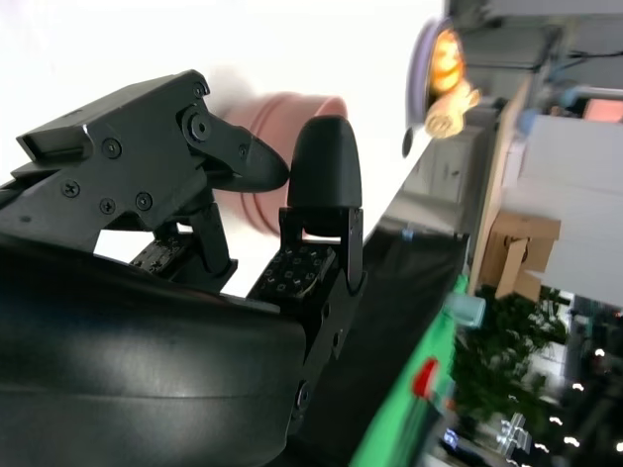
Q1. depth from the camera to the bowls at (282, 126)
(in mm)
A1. About 293 mm from the camera.

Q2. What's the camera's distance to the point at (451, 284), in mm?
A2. 1057 mm from the camera.

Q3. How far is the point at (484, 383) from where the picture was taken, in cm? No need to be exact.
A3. The camera is 356 cm from the point at (484, 383).

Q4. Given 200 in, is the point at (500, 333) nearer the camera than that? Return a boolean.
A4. True

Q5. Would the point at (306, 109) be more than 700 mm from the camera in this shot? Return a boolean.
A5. False

